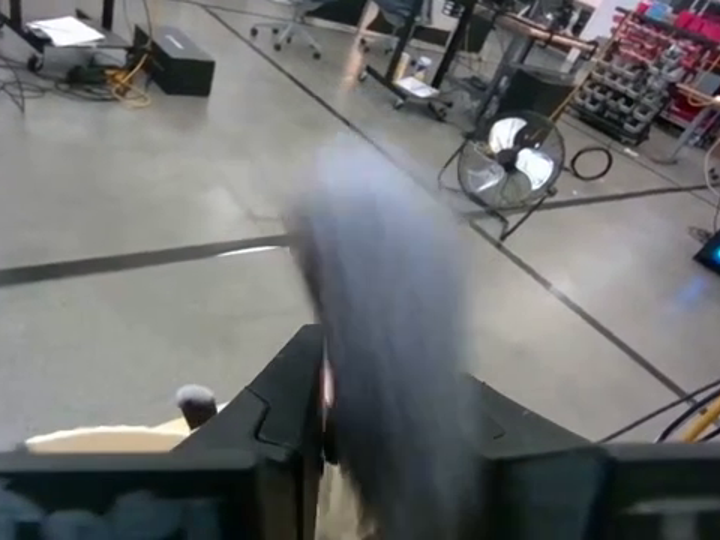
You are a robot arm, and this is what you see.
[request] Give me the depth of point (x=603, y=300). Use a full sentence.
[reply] The camera sees point (x=603, y=300) at a depth of 252.0 cm.
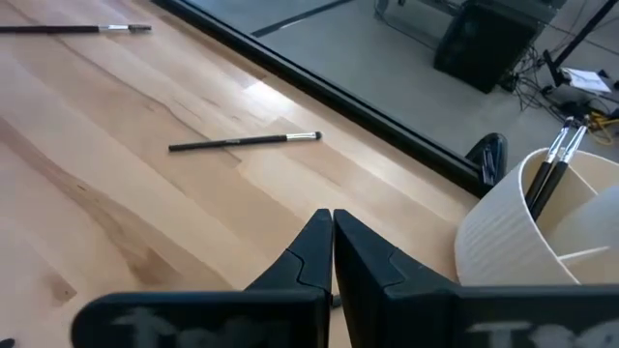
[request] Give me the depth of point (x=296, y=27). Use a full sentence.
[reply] The camera sees point (x=296, y=27) at a depth of 231.5 cm.
